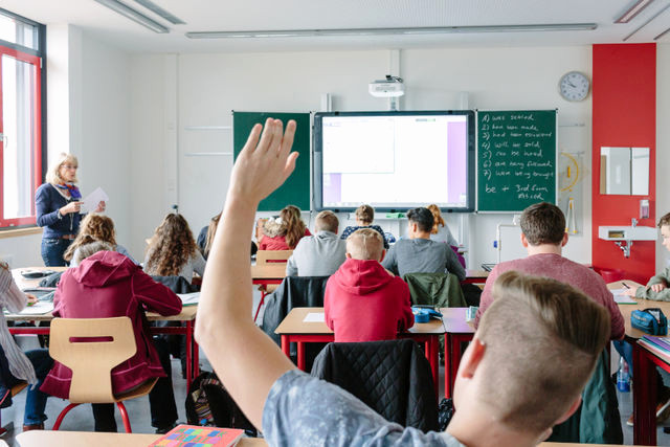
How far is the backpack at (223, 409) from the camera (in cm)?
239.0
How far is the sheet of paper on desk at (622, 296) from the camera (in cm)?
329.1
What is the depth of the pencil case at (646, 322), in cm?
253.1
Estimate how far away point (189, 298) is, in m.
3.34
